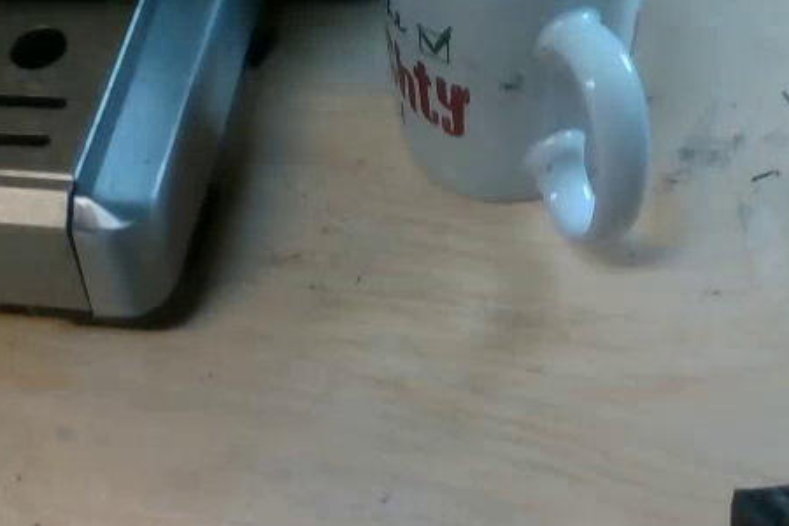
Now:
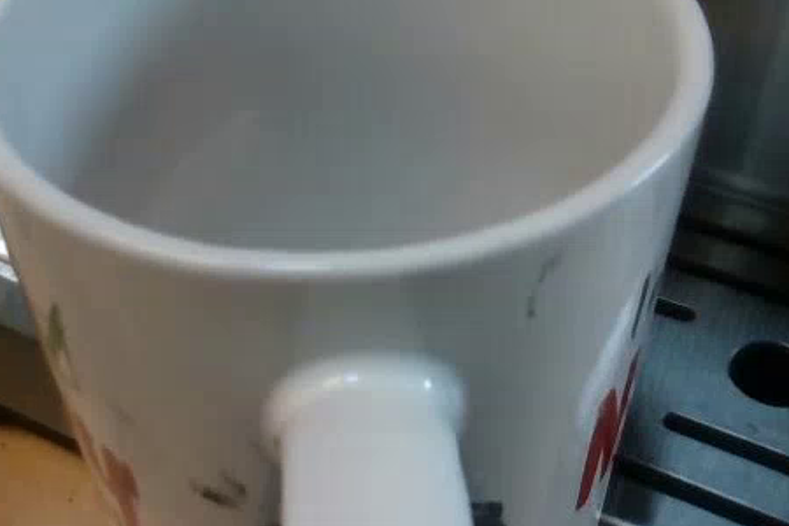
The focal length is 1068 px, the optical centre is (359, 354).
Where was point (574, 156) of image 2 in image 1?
out of view
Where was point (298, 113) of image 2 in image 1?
out of view
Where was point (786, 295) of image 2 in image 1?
out of view
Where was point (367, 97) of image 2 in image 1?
out of view
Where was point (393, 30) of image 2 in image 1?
out of view
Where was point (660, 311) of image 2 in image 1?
out of view
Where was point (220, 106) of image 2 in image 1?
out of view
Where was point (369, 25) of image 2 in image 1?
out of view
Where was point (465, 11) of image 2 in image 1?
out of view
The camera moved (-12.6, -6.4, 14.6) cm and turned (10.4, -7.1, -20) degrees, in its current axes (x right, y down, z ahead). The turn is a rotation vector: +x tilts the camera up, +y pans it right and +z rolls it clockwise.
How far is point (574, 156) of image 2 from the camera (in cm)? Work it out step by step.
Same point in image 1: out of view, so can't triangulate
Estimated depth ≈ 15.8 cm
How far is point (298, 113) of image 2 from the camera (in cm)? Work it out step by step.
Same point in image 1: out of view, so can't triangulate
Estimated depth ≈ 17.6 cm
